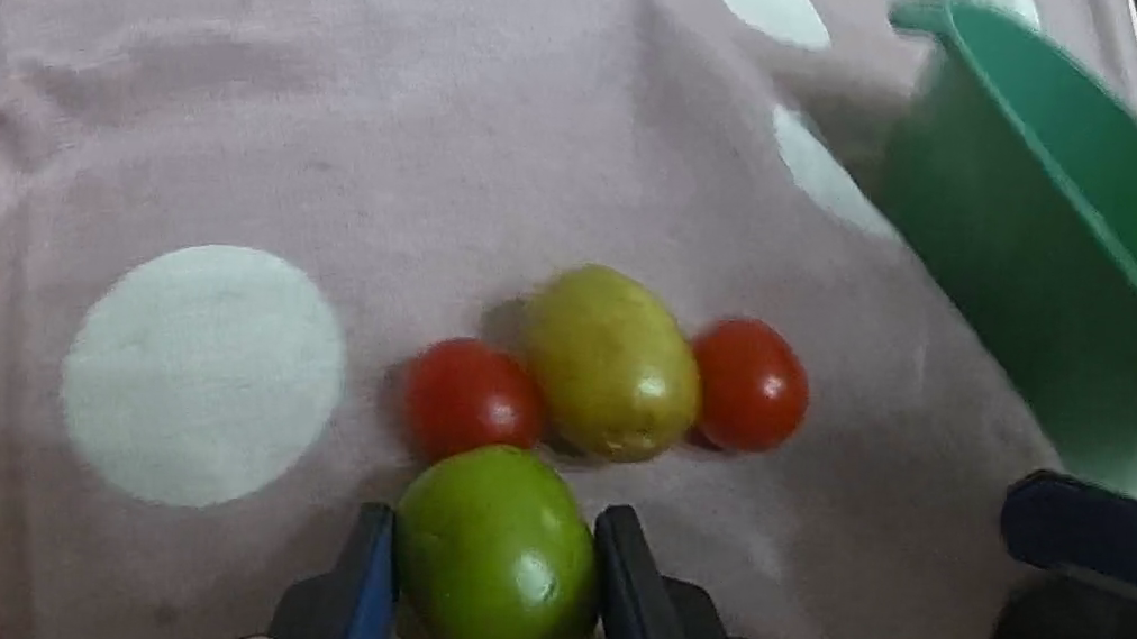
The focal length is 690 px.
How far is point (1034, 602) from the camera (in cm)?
6.4
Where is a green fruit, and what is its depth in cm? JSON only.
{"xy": [493, 538], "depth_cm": 10.2}
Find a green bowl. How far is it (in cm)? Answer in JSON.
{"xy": [1055, 224], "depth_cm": 12.8}
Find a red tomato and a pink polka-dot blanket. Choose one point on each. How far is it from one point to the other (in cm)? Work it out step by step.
Red tomato: pixel (756, 385), depth ≈ 14.4 cm
Pink polka-dot blanket: pixel (119, 36), depth ≈ 16.3 cm
Difference in the image plane ≈ 19.5 cm
Depth difference = 16.3 - 14.4 = 1.9 cm
Total distance = √(difference in the image plane² + depth difference²) = √(19.5² + 1.9²) = 19.6 cm
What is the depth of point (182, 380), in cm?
14.6
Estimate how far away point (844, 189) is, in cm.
17.6
